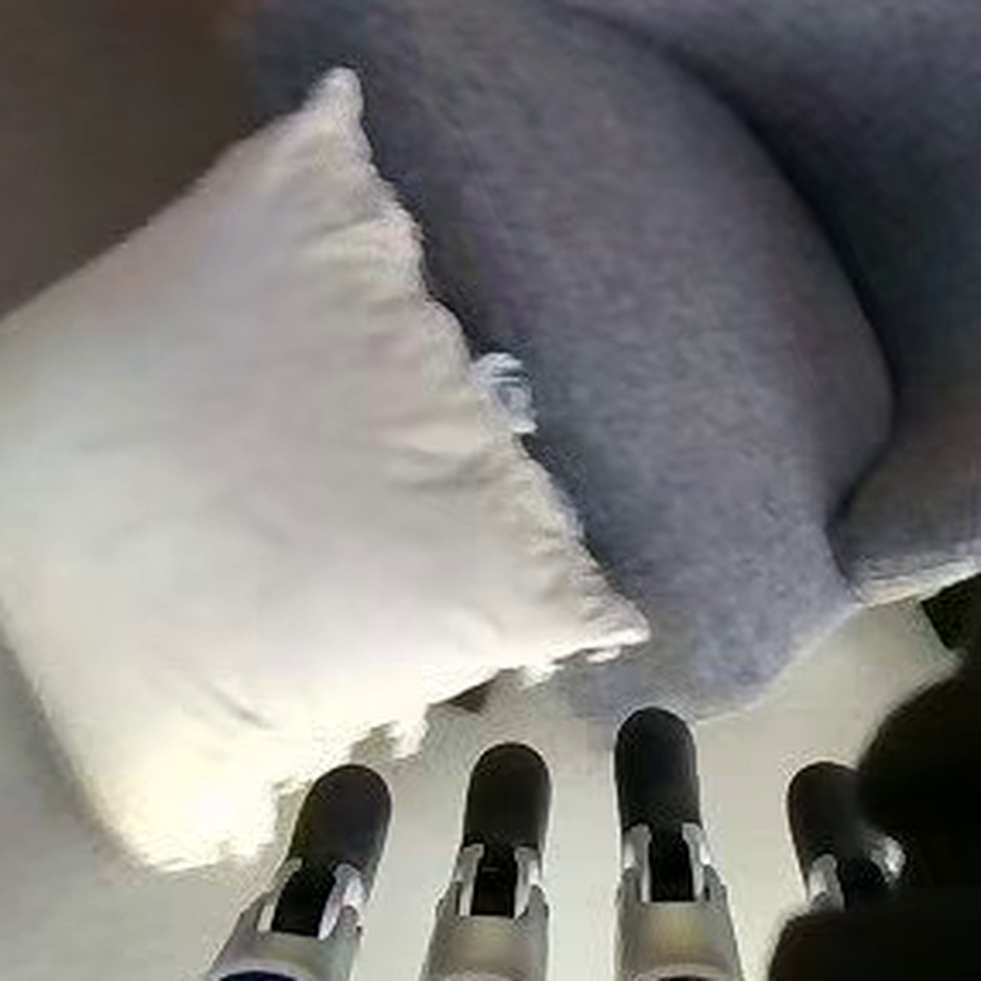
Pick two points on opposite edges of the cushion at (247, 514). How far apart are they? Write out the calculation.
Real size ≈ 32.7 cm
Opposite edges: (108, 254), (364, 732)
Apparent size = √((364 − 108)² + (732 − 254)²) = 542 px
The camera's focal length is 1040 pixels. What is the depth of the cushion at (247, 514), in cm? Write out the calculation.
Depth = focal length × real size ÷ apparent size = 1040 × 32.7 ÷ 542 = 62.7 cm
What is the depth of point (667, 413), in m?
0.664
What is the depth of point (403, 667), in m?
0.591
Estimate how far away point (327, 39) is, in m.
0.661
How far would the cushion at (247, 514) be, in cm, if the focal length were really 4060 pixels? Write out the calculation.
Depth = focal length × real size ÷ apparent size = 4060 × 32.7 ÷ 542 = 244.9 cm
